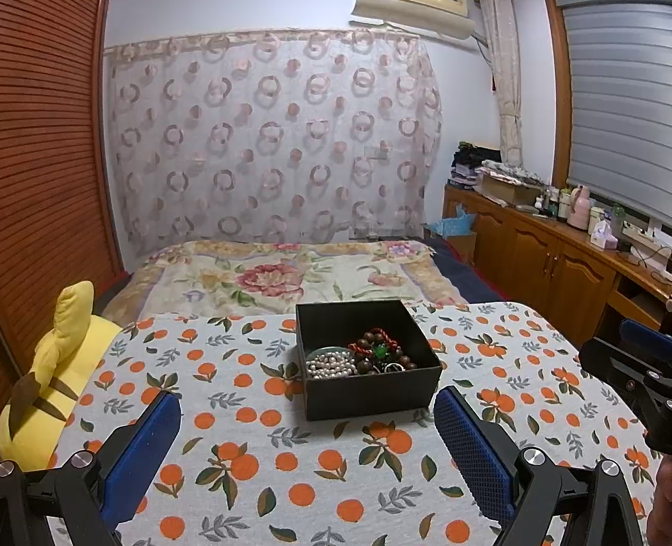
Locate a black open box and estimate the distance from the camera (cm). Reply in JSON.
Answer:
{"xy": [368, 395], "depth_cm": 27.0}

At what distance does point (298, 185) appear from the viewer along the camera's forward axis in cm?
210.3

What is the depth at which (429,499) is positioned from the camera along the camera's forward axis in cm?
20.0

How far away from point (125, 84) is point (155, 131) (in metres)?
0.46

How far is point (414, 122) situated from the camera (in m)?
2.04

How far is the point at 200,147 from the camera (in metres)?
1.84

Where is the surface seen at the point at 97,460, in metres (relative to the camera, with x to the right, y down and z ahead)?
(-0.059, 0.046, 0.052)

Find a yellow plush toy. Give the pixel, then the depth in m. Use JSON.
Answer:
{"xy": [52, 380], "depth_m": 0.357}

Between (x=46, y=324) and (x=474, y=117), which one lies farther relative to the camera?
(x=474, y=117)

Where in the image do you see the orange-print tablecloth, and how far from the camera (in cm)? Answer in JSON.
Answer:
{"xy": [288, 493], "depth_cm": 20.3}

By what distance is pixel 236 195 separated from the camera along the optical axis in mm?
2028

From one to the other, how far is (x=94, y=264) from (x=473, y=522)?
4.175 feet

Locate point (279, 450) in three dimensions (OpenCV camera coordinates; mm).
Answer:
(-47, 154, 242)

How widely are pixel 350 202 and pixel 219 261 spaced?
118.3cm

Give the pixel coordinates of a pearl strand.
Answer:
[329, 365]

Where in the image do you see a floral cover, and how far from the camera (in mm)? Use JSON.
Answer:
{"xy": [288, 277], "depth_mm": 1221}

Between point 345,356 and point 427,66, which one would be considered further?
point 427,66

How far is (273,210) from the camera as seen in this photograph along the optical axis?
6.997 ft

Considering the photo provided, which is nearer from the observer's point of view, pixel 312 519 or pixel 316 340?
pixel 312 519

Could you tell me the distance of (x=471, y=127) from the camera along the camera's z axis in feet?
7.03

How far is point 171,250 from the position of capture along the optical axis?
51.34 inches

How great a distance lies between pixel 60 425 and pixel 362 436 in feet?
1.49
